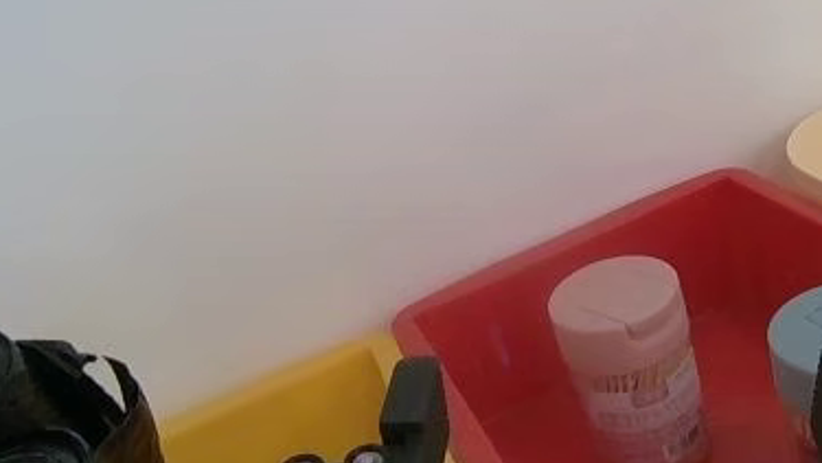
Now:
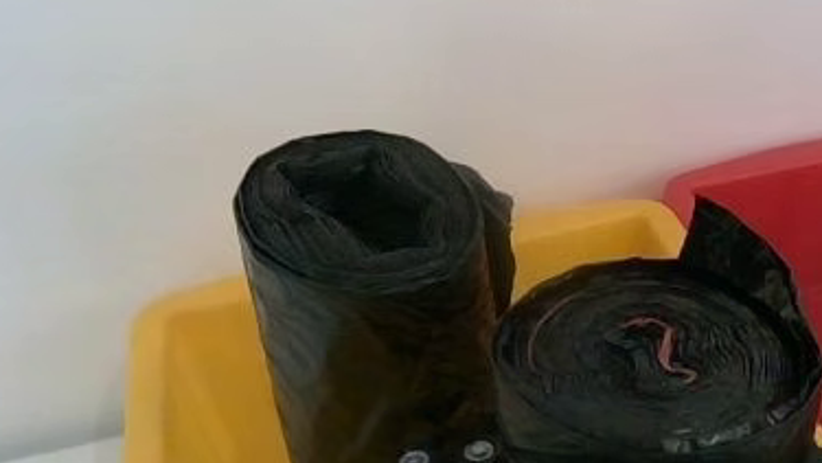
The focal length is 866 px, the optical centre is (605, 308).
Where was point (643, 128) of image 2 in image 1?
[349, 275]
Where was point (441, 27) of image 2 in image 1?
[125, 239]
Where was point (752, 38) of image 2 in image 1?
[414, 181]
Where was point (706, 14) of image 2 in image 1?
[360, 173]
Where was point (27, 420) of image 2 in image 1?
out of view
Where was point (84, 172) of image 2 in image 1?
out of view
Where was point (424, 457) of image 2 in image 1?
on the gripper
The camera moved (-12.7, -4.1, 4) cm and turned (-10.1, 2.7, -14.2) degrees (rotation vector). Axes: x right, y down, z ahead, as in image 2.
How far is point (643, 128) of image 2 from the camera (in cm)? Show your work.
Match in image 1: (349, 275)
Lens distortion: small
Corrected for the turn = (349, 275) rotated by (10.1, -2.7, 14.2) degrees = (332, 49)
Shift in x = 332 − 643 = -311 px
Pixels from centre = 332 − 605 = -273 px
Depth = (focal length × move right − pixels from centre × move ahead) / shift = (866 × (-12.7) − (-273) × 4) / (-311) = (-10998.2 − (-1092)) / (-311) = -9906.2 / (-311) = 31.9 cm
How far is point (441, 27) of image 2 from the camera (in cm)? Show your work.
Match in image 1: (125, 239)
Lens distortion: small
Corrected for the turn = (125, 239) rotated by (10.1, -2.7, 14.2) degrees = (102, -53)
Shift in x = 102 − 441 = -339 px
Pixels from centre = 102 − 605 = -503 px
Depth = (focal length × move right − pixels from centre × move ahead) / shift = (866 × (-12.7) − (-503) × 4) / (-339) = (-10998.2 − (-2012)) / (-339) = -8986.2 / (-339) = 26.5 cm
